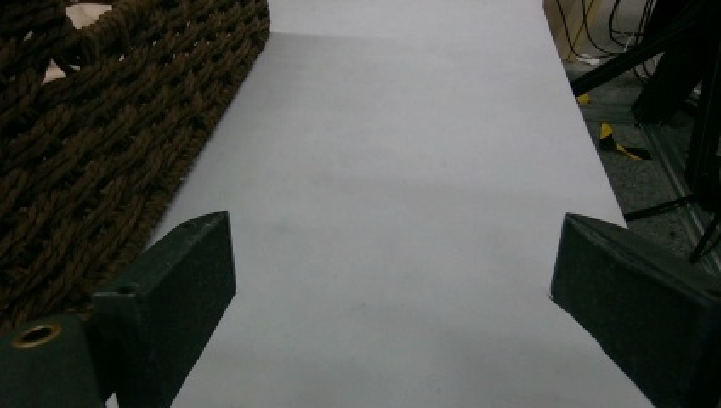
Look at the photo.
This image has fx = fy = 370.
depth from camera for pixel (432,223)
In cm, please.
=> 15.3
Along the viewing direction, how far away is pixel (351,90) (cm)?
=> 21.8
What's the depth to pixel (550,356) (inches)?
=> 4.6
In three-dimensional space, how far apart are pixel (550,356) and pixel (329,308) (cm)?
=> 7.4
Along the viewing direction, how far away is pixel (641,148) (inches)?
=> 39.1
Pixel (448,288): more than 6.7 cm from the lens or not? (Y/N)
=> Y
